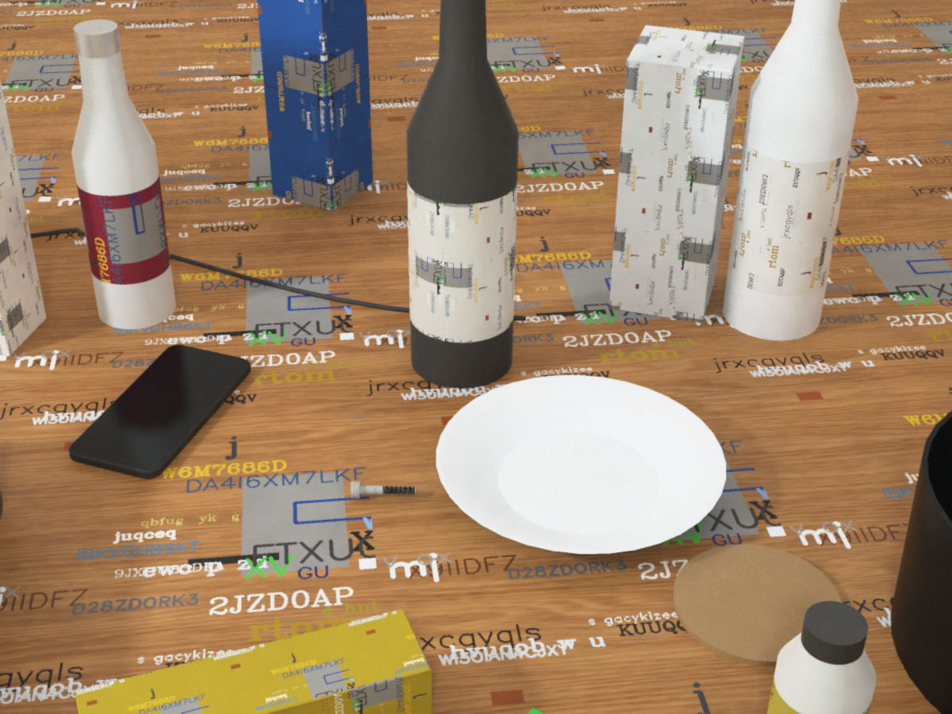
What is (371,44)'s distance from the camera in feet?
5.157

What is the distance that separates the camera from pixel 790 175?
0.988 metres

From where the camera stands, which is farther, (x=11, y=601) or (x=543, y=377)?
(x=543, y=377)

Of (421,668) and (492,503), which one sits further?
(492,503)

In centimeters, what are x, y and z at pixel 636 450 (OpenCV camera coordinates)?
(10.9, 6.3, 94.1)

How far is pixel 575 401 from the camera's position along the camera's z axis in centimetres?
97.0

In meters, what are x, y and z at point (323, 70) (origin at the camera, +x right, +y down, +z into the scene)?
(-0.128, -0.240, 1.160)

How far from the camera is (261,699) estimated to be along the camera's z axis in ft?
2.315

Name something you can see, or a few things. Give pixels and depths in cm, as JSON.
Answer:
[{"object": "bottle", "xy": [825, 665], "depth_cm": 66.2}, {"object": "bolt", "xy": [378, 489], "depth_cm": 89.8}]

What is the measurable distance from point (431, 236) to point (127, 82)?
2.183 feet

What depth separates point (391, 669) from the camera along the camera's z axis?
2.373ft

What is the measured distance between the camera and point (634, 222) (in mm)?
1053

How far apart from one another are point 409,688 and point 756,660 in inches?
7.88

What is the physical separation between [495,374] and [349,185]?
0.315 metres

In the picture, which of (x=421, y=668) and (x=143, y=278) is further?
(x=143, y=278)

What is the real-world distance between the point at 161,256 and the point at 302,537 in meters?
0.295

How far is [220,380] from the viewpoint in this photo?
3.276 ft

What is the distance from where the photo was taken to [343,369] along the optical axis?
3.368 feet
